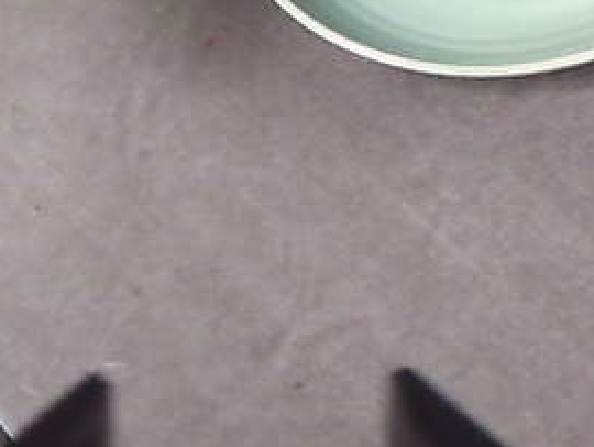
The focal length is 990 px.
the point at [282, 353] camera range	31.8cm
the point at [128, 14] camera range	36.6cm
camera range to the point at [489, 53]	31.3cm
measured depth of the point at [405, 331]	30.9cm
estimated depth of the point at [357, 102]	33.4cm
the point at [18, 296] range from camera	34.6cm
